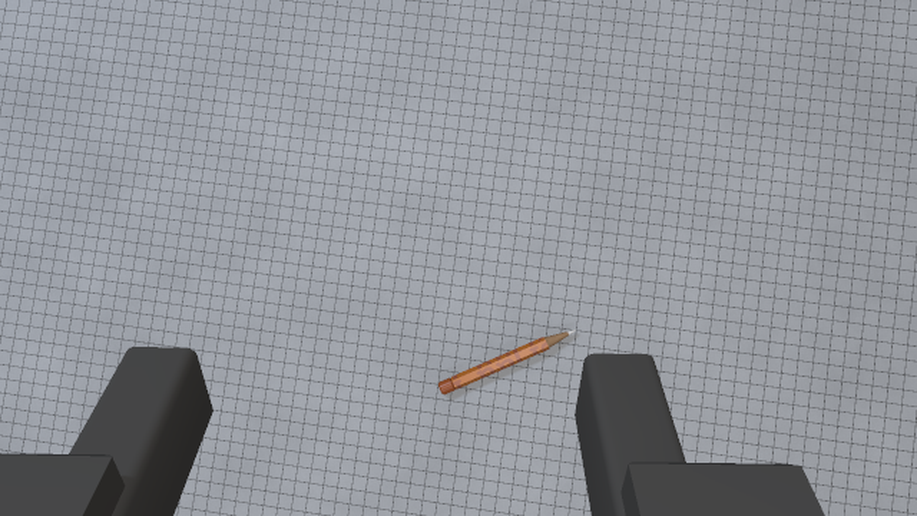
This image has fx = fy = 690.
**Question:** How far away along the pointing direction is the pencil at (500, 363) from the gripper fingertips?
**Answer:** 21.2cm

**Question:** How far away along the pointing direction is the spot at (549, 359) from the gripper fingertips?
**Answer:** 21.8cm

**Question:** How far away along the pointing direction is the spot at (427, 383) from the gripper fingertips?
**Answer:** 21.1cm

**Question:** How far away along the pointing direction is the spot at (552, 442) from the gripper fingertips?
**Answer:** 18.7cm

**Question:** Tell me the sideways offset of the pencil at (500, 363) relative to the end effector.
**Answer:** 3.4cm right

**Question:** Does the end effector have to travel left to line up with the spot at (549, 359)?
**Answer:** No

